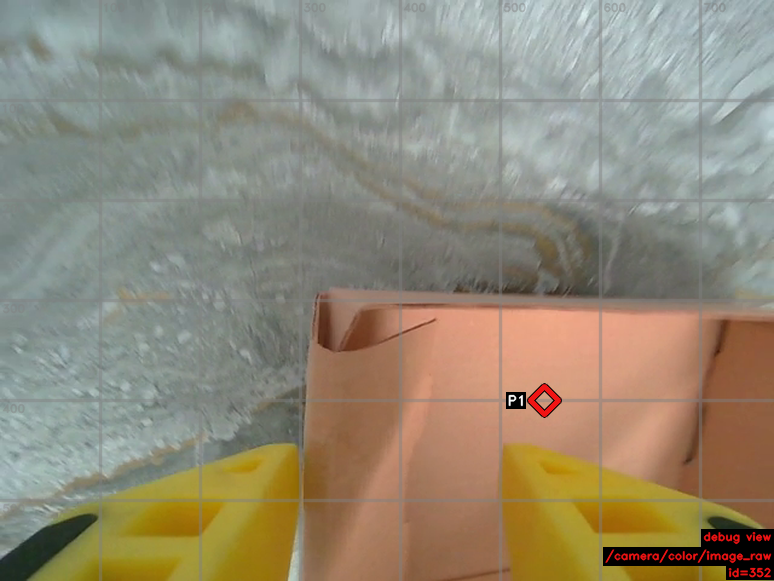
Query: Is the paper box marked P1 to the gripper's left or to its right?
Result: right
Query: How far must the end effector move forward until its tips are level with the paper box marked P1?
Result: 6.1 cm
